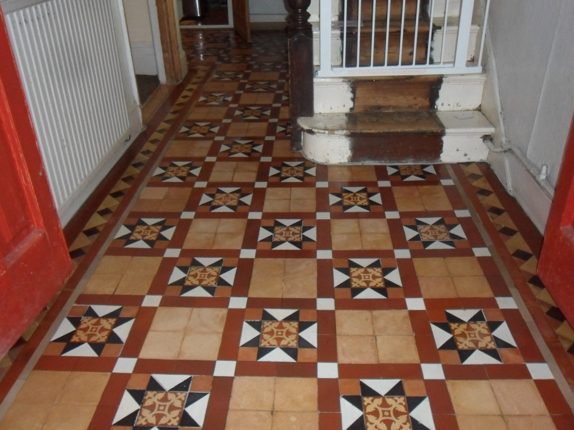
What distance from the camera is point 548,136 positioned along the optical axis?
7.91 ft

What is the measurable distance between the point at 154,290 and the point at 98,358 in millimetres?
400

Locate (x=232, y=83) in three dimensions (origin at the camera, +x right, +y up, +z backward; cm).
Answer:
(-49, 117, -466)

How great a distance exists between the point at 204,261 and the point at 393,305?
2.83ft

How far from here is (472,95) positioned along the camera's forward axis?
322cm

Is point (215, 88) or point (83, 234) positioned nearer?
point (83, 234)

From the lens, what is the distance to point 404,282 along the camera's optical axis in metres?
2.22

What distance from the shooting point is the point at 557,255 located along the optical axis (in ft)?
6.12

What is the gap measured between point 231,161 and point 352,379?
1.82 meters

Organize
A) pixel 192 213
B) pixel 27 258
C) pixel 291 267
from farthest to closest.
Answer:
1. pixel 192 213
2. pixel 291 267
3. pixel 27 258

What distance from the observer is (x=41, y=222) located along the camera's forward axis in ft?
5.56

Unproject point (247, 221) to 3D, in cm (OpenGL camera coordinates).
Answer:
(-20, -3, -268)

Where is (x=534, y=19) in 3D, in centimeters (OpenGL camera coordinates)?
(119, 94, -254)

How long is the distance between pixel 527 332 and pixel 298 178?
4.97 feet

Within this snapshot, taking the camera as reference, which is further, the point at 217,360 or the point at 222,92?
the point at 222,92

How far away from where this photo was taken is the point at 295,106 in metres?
3.20

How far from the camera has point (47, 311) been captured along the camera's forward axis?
2.11m

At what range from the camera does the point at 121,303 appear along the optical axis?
2153mm

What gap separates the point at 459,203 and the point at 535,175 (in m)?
0.40

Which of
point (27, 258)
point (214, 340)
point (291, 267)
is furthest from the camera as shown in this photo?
point (291, 267)

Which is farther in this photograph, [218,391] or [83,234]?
[83,234]

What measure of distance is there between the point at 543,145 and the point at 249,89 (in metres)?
2.65

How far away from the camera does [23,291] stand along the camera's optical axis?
159cm
